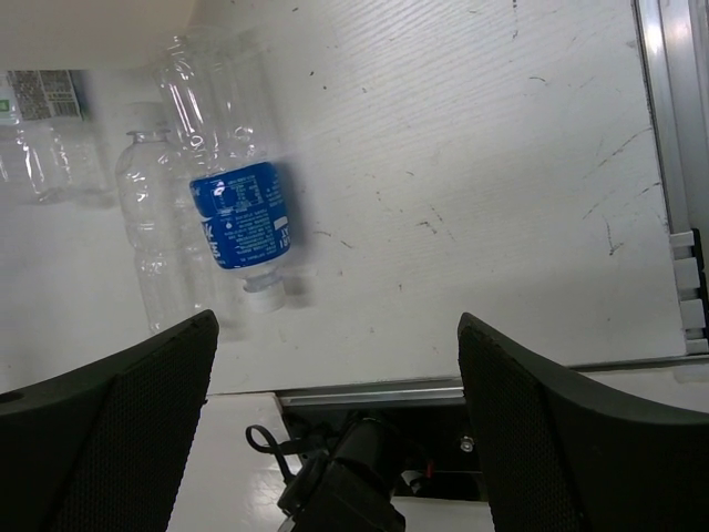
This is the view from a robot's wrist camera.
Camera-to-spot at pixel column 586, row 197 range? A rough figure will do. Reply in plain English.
I'd say 28 cm.
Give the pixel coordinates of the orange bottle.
This image doesn't seem to have an orange bottle in it.
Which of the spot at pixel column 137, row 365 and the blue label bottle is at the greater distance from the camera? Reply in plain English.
Probably the blue label bottle.
